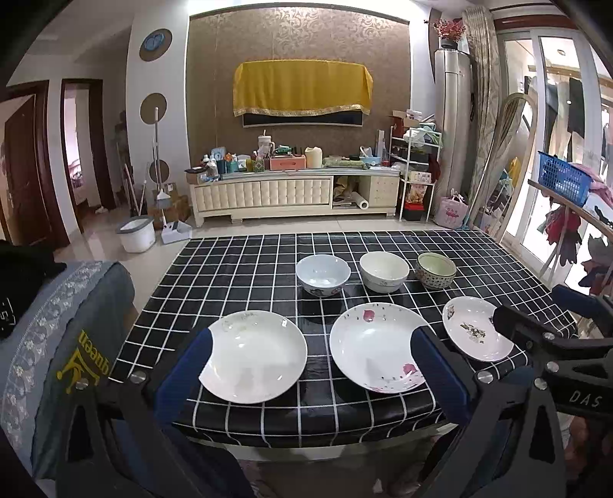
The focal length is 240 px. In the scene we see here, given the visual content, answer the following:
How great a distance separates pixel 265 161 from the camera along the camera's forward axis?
1609 millimetres

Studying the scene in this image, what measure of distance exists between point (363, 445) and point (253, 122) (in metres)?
2.11

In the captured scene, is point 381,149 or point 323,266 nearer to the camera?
point 323,266

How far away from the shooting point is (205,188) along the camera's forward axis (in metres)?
1.63

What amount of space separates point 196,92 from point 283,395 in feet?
7.39

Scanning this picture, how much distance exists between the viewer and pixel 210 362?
0.32 m

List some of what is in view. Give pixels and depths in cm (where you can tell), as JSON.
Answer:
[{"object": "plain white plate", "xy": [254, 356], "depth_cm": 34.1}, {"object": "cream bowl", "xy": [384, 271]}, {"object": "smaller patterned plate", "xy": [473, 327], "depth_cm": 37.5}, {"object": "pale blue bowl", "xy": [323, 275], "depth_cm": 51.0}, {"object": "speckled green bowl", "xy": [436, 270]}, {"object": "bench", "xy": [245, 268], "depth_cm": 56.4}]

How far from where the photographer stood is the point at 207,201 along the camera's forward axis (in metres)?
1.69

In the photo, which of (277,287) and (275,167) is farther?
(275,167)

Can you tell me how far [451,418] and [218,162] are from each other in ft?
6.12

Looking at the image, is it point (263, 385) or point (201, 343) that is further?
point (263, 385)

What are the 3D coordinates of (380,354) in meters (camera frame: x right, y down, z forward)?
(0.115, 0.159, 0.347)

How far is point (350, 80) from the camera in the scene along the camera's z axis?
1539 mm

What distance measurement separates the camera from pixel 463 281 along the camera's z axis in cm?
51.2

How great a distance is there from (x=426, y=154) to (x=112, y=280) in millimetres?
2139

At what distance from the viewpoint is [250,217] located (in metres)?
1.81

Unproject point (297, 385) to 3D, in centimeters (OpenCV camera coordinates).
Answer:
(-1.8, 18.7, 30.7)

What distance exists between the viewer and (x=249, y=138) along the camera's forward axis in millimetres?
1797
